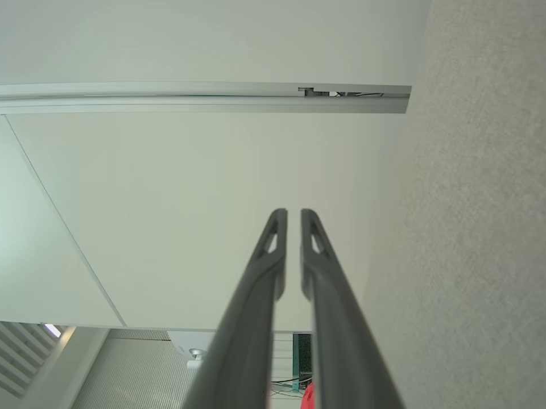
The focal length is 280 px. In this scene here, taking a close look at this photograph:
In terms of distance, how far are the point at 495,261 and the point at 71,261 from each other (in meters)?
1.20

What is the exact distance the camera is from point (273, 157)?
27.82 inches

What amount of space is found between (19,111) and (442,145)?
2.937ft

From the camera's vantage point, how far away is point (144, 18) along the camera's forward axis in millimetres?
546

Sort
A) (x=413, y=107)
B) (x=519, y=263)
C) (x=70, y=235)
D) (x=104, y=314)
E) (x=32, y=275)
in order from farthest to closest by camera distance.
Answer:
(x=104, y=314), (x=32, y=275), (x=70, y=235), (x=413, y=107), (x=519, y=263)

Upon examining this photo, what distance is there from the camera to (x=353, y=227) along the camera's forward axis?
82.4 cm

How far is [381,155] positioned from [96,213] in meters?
0.84

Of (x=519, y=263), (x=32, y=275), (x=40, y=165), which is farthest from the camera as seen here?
(x=32, y=275)

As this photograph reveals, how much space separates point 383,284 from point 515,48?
30.9 cm

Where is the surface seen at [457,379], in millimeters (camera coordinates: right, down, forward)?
(144, 137, 200)

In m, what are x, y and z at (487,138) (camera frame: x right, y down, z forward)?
(0.140, -0.043, 0.167)

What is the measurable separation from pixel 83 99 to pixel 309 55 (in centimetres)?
51.7

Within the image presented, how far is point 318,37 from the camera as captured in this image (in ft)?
1.78

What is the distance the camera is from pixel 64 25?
560 mm

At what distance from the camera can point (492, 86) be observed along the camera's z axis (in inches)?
6.37

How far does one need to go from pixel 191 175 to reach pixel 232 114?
0.21 metres

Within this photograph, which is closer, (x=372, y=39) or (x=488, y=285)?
(x=488, y=285)

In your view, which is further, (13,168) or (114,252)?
(114,252)

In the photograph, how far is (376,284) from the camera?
0.41m

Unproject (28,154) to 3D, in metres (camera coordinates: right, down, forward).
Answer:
(-0.643, -0.131, 0.759)

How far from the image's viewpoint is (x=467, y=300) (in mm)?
188

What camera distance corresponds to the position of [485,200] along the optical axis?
16.9 centimetres

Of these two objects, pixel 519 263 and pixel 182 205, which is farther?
pixel 182 205
